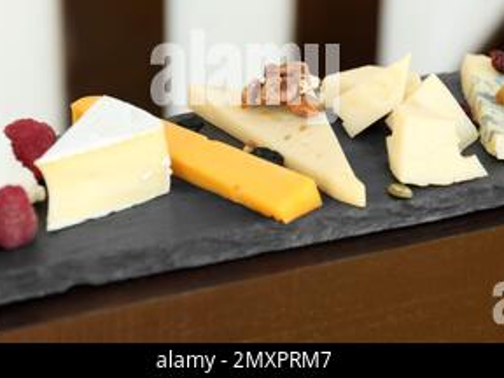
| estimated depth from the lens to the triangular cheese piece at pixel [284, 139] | 698 millimetres |
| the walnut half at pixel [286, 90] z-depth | 715 millimetres |
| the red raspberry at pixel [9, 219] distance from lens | 620 millimetres |
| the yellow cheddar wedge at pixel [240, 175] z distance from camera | 664 millimetres |
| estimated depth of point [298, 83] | 717 millimetres |
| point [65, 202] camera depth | 640 millimetres |
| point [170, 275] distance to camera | 636 millimetres |
